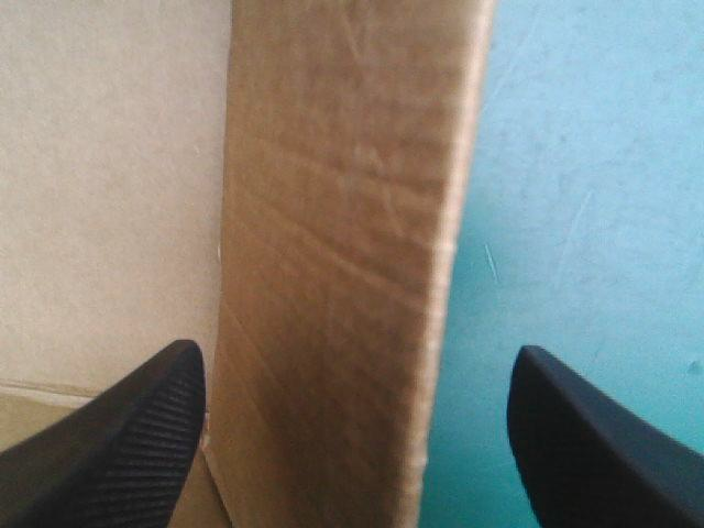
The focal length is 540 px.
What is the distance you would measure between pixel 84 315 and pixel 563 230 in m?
0.158

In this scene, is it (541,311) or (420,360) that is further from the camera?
(541,311)

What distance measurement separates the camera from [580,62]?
16.0 cm

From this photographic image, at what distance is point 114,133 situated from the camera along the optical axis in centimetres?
16.9

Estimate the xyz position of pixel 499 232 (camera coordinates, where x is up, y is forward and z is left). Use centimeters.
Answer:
(0.2, 17.2, -4.7)

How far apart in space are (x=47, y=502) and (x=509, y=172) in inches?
5.67

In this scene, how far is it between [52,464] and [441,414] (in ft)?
0.452

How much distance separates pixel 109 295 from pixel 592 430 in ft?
0.496

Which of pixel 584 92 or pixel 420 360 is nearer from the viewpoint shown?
pixel 420 360

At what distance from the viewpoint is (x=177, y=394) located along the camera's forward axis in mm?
105

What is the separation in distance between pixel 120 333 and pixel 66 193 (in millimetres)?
49

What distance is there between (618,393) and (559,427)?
0.101 m

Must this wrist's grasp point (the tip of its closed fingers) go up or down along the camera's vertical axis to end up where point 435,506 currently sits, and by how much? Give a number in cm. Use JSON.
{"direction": "down", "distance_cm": 6.3}

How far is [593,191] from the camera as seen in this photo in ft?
0.552

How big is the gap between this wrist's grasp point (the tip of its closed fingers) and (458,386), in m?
0.073

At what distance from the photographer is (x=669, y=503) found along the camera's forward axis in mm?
65

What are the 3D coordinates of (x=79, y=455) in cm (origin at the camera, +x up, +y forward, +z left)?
(-2.9, 7.4, 3.7)

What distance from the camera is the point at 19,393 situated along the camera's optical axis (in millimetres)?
190

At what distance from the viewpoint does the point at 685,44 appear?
15.8 centimetres

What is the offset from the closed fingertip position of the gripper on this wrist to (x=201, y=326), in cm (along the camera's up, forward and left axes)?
(0.3, 5.9, 5.1)

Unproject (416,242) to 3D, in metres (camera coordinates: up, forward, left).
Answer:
(-0.001, 0.071, -0.009)

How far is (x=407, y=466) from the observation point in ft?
0.251

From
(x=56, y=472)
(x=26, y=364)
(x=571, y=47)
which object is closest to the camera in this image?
(x=56, y=472)

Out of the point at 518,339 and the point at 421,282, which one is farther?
the point at 518,339

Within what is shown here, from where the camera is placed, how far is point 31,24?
163 mm

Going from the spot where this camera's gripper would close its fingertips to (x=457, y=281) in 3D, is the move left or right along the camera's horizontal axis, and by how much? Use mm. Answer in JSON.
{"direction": "right", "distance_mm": 33}

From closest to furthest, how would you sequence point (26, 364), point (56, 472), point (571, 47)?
point (56, 472)
point (571, 47)
point (26, 364)
